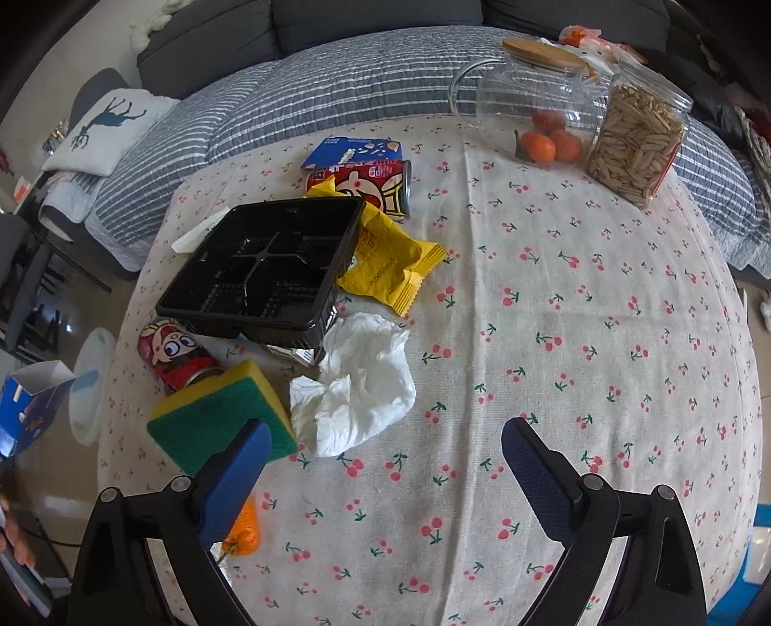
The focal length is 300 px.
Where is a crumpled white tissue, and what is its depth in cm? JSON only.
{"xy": [360, 384], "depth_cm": 17.6}
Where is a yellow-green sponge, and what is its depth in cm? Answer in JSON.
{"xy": [216, 415], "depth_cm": 13.8}
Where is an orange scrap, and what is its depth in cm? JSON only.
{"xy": [246, 528], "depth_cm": 15.0}
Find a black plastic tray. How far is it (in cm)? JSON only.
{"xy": [261, 268], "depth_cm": 16.9}
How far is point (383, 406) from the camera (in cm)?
16.8
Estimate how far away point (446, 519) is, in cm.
14.7
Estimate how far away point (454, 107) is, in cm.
21.3
